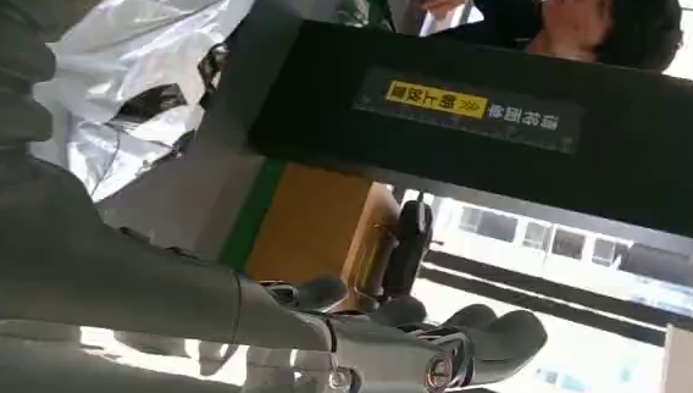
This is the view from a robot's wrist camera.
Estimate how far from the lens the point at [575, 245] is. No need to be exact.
The point at [575, 245] sits about 3.1 meters away.
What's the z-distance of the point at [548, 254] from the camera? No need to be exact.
Roughly 3.1 meters.
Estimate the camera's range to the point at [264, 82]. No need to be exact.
Approximately 0.5 meters.
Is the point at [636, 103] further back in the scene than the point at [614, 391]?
no
